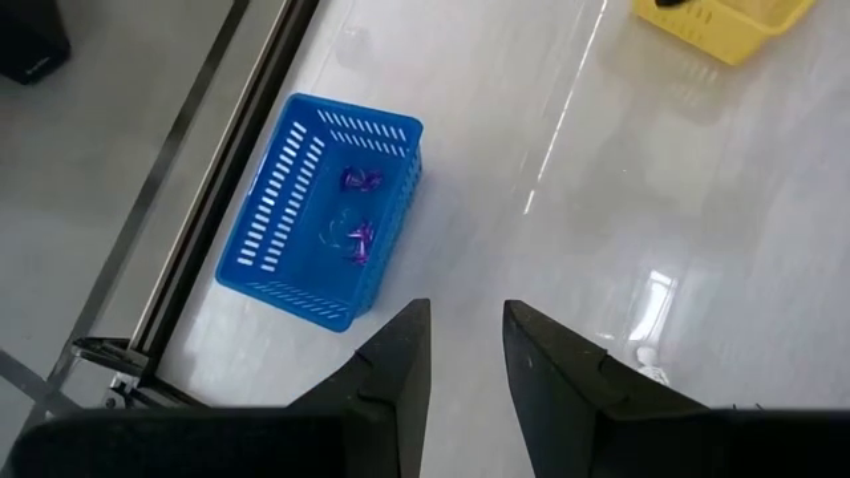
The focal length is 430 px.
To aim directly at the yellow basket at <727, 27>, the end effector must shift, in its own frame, up.
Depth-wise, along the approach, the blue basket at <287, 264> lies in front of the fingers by 23 centimetres.
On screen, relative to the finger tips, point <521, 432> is lower.
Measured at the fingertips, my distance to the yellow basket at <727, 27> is 28 centimetres.
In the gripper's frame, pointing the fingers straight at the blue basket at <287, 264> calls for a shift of 13 centimetres to the left and 8 centimetres down.
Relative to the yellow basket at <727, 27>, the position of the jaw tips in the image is lower.
